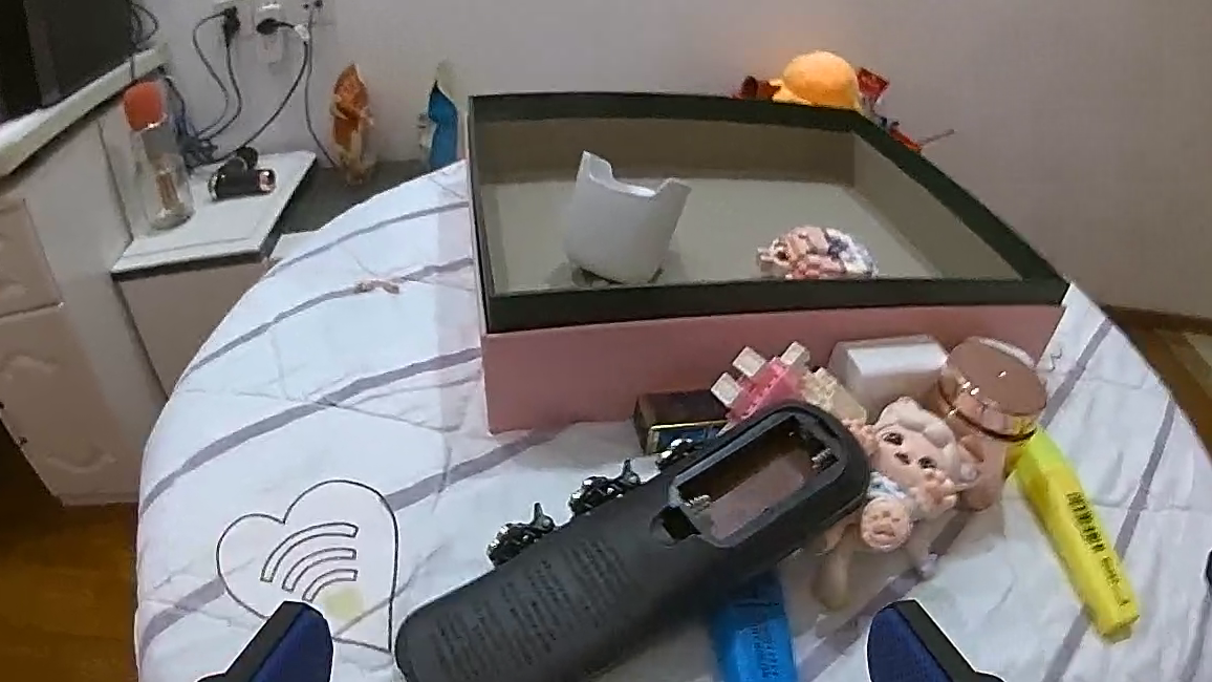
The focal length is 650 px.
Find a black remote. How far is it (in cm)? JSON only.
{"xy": [648, 560], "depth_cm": 17.4}
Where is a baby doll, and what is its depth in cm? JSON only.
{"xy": [922, 470], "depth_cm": 19.5}
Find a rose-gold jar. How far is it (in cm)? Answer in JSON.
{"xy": [991, 395], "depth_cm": 20.3}
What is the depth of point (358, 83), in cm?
101.0
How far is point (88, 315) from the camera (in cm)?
78.4
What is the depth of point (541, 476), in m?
0.229
